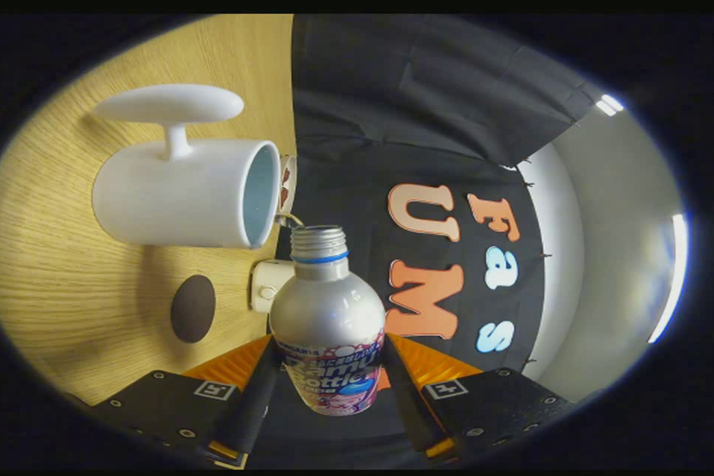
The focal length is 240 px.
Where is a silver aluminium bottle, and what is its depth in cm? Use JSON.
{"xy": [326, 315], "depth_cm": 10.9}
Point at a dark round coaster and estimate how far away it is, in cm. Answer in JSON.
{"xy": [194, 300], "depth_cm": 27.9}
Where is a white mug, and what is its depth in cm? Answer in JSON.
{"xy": [203, 213], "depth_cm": 10.4}
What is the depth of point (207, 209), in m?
0.103
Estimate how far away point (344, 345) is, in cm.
10.8
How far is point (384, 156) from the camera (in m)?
0.859
